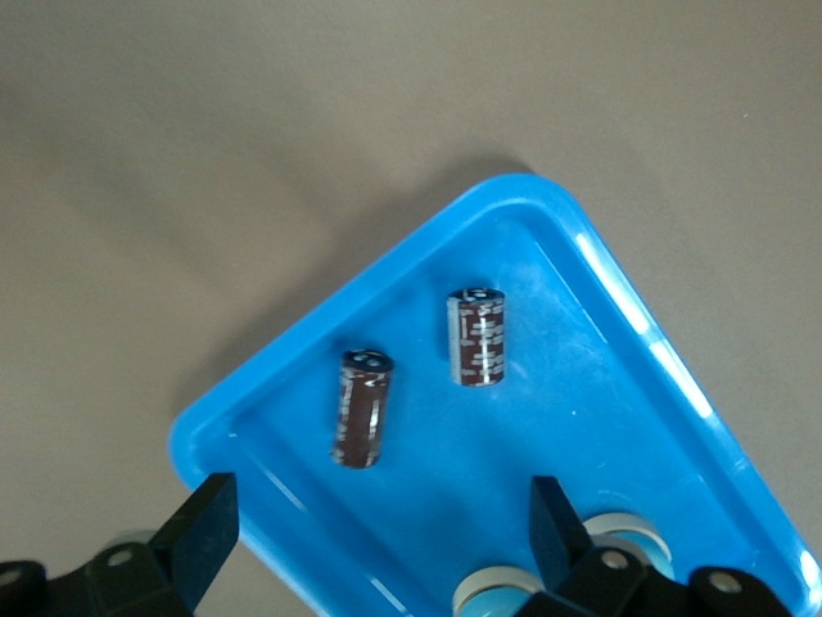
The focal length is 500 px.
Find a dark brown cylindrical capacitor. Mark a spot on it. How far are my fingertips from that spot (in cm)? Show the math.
Where the fingertips would meet: pixel (383, 502), depth ~ 16.4 cm
Dark brown cylindrical capacitor: pixel (366, 369), depth ~ 26.3 cm
Forward = object depth - fingertip depth = 26.3 - 16.4 = 9.9 cm
Right of the fingertips ~ -1.5 cm
Down from the fingertips ~ -3.3 cm
Total distance = sqrt(forward**2 + right**2 + down**2) = sqrt(9.9**2 + (-1.5)**2 + (-3.3)**2) = 10.5 cm
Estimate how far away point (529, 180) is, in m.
0.23
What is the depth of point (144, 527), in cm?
33.3
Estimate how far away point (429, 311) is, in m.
0.28
